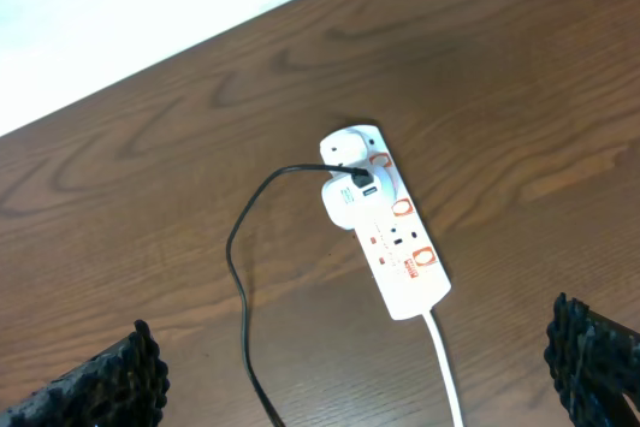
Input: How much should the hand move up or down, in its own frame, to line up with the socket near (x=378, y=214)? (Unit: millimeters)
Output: 99 mm down
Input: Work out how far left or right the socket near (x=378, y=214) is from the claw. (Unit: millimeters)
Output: 35 mm right
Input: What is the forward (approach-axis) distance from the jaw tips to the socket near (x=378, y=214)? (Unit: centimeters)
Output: 28.8 cm
